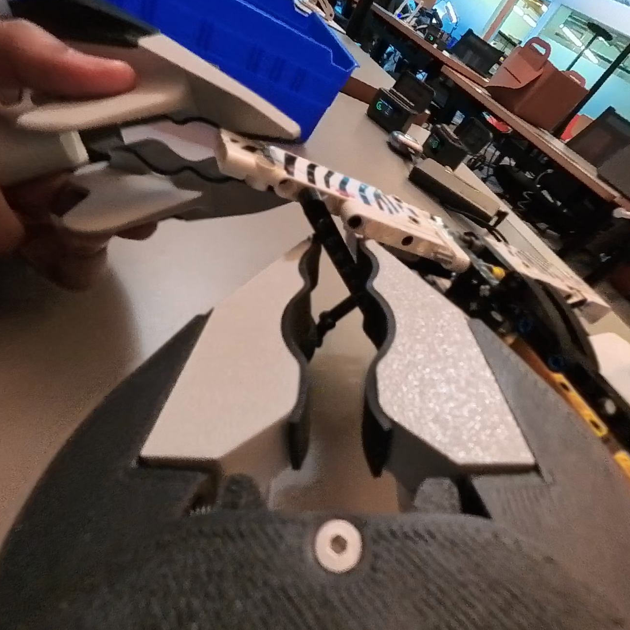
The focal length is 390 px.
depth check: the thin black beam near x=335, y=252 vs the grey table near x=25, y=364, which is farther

the grey table

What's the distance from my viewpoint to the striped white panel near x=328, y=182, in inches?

5.4 in

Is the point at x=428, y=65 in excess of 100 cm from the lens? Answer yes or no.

yes

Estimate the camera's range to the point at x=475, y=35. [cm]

274.3 cm

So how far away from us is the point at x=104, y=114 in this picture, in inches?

4.6 in

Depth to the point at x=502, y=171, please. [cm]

201.1 cm

